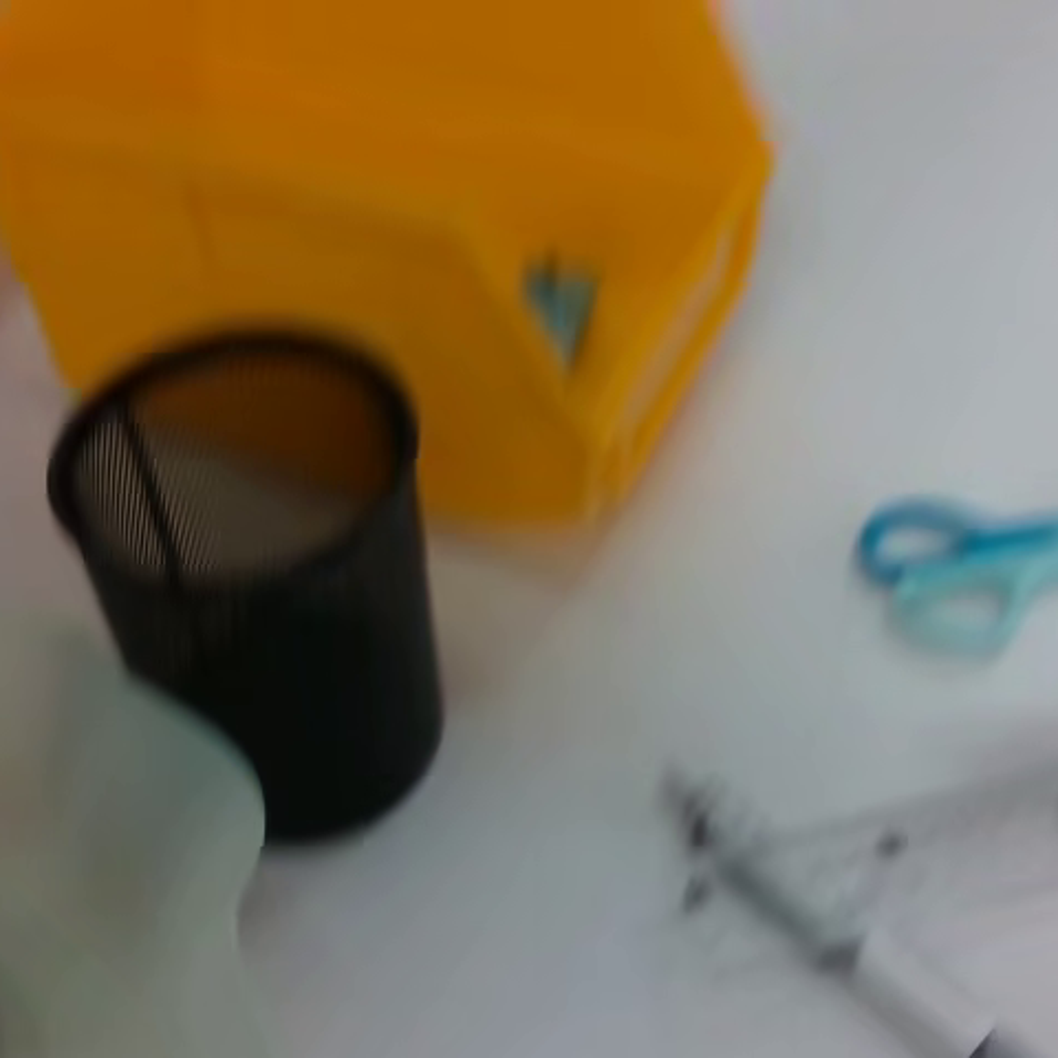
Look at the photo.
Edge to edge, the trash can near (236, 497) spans seven centimetres.
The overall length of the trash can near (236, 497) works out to thirteen centimetres.
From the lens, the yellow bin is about forty-six centimetres away.
